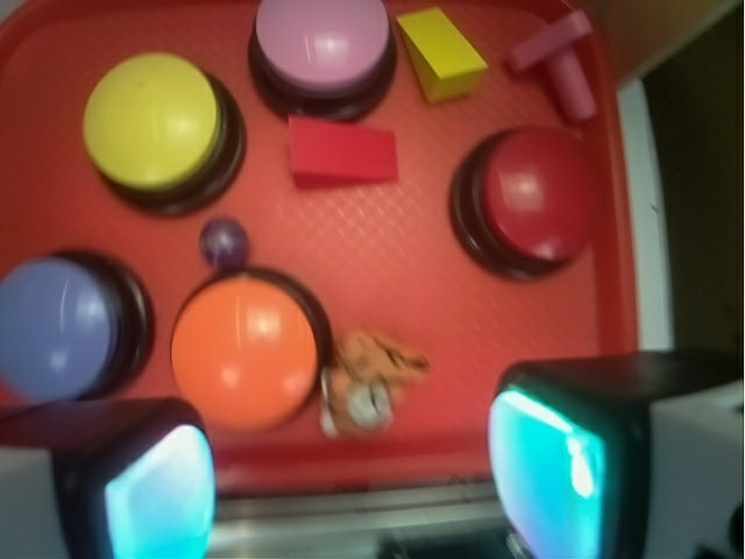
How do I get the orange button located at x=245, y=355 to the location of the purple button located at x=324, y=46? Answer in camera directions: left/right, up/down, forward/back.
(A) 3.6 centimetres right / 16.0 centimetres up / 1.5 centimetres forward
(B) 3.6 centimetres right / 16.0 centimetres down / 1.5 centimetres forward
(C) 3.6 centimetres left / 16.0 centimetres down / 1.5 centimetres forward
(D) 3.6 centimetres left / 16.0 centimetres up / 1.5 centimetres forward
A
Would the orange button located at x=245, y=355 be too wide for fingers opened to 3.3 centimetres?
(A) Yes
(B) No
A
